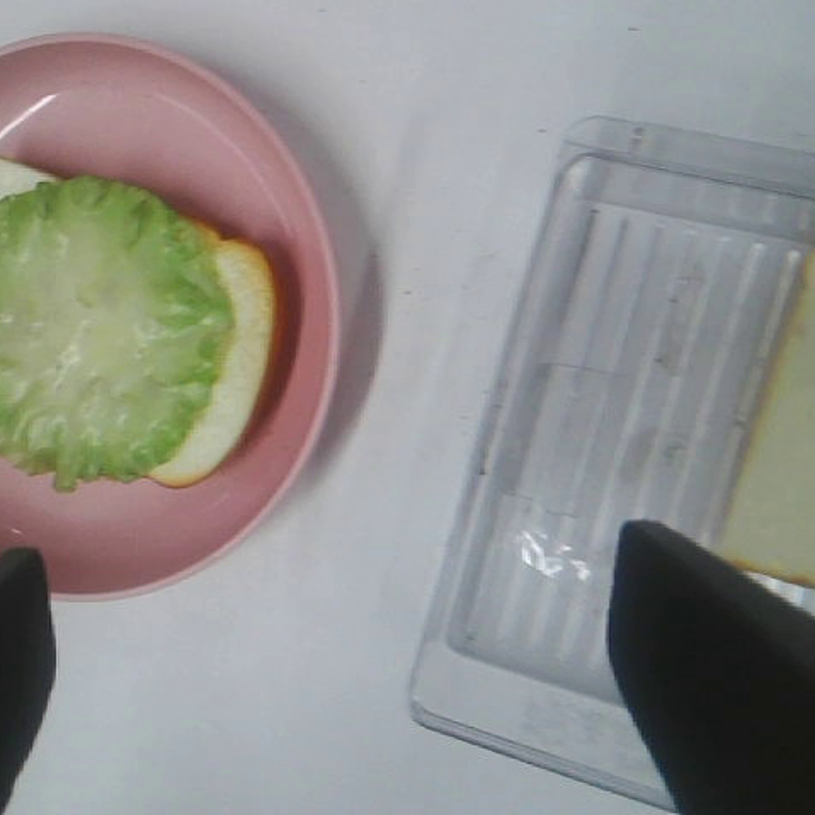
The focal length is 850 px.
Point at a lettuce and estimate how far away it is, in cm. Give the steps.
Position in the image: (79, 330)
Endpoints: (9, 460), (154, 196)
Span in the image = sqrt((154 - 9)^2 + (460 - 196)^2) = 301 px
Actual span: about 11.6 cm
Depth = focal length * actual span / span in the image = 850 * 11.6 / 301 = 32.8 cm
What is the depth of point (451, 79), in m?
0.311
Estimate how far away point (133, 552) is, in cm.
33.3
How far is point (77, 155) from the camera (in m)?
0.339
